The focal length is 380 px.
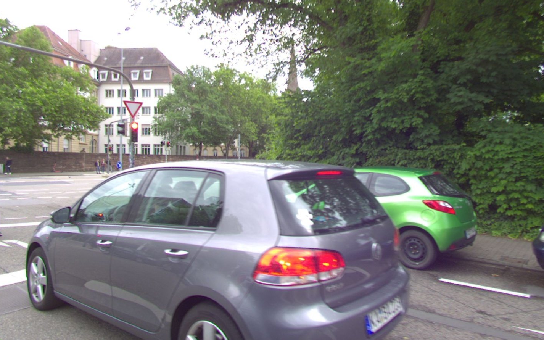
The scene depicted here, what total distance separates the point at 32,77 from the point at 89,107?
21.6 feet

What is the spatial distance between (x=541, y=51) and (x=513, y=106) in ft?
6.37

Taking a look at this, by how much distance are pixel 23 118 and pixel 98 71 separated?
1439 inches

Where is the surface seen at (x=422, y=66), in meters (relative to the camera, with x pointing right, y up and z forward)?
(3.76, 2.50, 9.42)

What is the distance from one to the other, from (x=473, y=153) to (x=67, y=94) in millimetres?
41472

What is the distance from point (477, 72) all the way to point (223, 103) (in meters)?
60.1

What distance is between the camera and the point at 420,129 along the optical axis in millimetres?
9590

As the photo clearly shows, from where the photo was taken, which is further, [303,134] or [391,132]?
[303,134]

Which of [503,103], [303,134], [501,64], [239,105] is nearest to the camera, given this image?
[501,64]

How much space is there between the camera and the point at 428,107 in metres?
9.43

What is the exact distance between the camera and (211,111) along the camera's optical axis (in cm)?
6194

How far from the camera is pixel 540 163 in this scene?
7.43m

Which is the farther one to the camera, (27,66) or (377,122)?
(27,66)

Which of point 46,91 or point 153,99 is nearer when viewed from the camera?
point 46,91

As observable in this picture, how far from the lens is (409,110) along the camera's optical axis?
9605mm

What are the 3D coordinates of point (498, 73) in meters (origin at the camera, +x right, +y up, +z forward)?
(5.08, 2.12, 8.48)

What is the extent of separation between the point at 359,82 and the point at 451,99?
226cm

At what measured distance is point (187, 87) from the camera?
61.5 m

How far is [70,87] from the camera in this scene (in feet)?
130

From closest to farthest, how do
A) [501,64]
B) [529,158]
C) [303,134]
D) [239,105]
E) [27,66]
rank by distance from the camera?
[529,158]
[501,64]
[303,134]
[27,66]
[239,105]

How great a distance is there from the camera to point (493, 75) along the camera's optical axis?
28.5ft

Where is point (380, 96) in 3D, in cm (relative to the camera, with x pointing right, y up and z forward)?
(266, 175, 926)

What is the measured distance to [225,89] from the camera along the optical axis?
6406 cm
